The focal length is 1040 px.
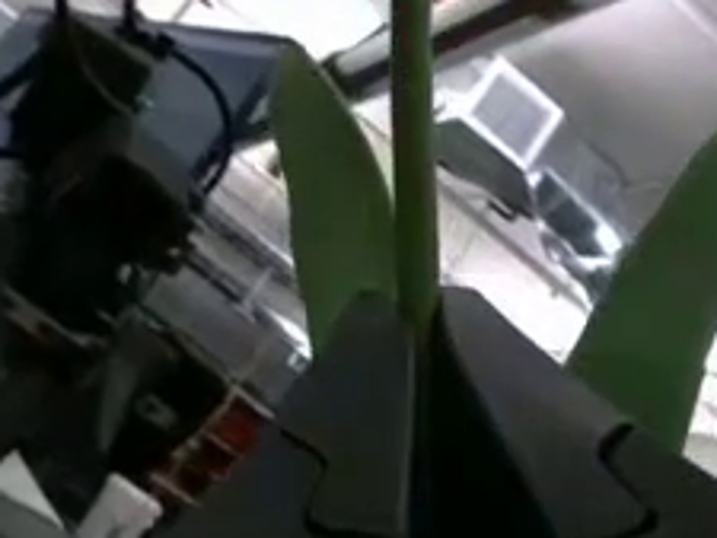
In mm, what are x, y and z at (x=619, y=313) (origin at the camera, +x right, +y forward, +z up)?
(30, 119, -5)

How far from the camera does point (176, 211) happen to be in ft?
1.469

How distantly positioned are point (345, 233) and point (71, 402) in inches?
12.27

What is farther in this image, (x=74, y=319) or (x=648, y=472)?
(x=74, y=319)

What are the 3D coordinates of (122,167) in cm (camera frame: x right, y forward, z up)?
(-9.9, 42.9, 4.3)

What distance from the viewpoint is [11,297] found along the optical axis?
1.357 ft

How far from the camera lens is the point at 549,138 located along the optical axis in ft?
12.473

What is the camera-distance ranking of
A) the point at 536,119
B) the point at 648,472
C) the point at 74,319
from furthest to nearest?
the point at 536,119
the point at 74,319
the point at 648,472

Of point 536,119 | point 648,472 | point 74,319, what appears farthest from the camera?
point 536,119

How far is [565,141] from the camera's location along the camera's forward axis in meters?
3.873

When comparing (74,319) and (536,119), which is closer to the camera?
(74,319)

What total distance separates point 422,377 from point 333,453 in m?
0.021

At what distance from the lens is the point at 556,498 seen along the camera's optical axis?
6.7 cm

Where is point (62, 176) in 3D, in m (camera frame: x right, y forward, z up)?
(-0.130, 0.444, 0.041)

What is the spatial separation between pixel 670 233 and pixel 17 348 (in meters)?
0.341

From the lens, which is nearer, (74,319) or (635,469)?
(635,469)

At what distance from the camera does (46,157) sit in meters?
0.464

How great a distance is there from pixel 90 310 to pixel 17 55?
140 millimetres

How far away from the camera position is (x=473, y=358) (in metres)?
0.088

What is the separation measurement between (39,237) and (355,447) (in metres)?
0.383

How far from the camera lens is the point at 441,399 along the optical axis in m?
0.091

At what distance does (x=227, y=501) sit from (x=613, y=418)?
0.030m

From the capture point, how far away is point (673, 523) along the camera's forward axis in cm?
6.3
